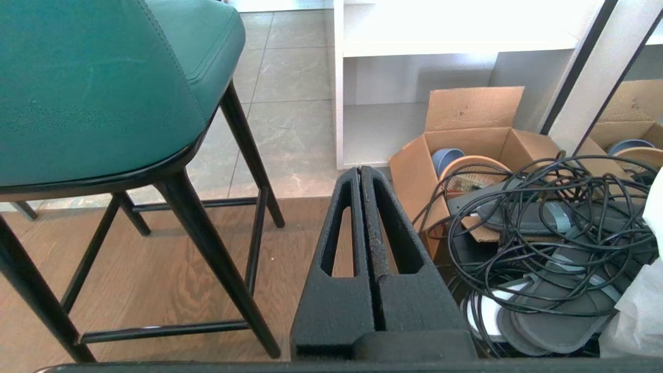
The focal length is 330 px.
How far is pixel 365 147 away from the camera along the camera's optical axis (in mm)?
1043

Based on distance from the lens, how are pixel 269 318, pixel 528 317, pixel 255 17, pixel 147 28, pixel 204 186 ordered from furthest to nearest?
pixel 255 17 → pixel 204 186 → pixel 269 318 → pixel 528 317 → pixel 147 28

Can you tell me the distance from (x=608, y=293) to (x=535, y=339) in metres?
0.133

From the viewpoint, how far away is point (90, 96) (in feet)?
0.890

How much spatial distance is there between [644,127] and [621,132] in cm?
5.4

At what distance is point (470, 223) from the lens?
0.627 metres

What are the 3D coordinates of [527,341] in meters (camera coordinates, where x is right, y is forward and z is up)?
(0.267, 0.458, -0.212)

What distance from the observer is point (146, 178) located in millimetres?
357

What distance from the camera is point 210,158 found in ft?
3.947

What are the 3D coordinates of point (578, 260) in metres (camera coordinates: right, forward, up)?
(0.371, 0.502, -0.109)

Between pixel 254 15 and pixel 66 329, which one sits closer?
pixel 66 329

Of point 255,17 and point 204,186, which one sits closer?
point 204,186

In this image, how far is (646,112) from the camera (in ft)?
3.063

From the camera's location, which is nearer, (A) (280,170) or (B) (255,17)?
(A) (280,170)

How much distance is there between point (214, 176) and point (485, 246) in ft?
2.893

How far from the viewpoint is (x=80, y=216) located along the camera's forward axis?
1.026 metres

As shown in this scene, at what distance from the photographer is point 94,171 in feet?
1.061

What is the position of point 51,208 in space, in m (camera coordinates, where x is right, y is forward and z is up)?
(-0.904, 1.054, -0.063)

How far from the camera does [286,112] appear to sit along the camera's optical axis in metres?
1.410

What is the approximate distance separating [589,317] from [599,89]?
542 millimetres

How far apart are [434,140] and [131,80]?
792mm

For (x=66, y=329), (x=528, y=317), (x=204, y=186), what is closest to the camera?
(x=528, y=317)

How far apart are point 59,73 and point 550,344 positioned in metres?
0.600
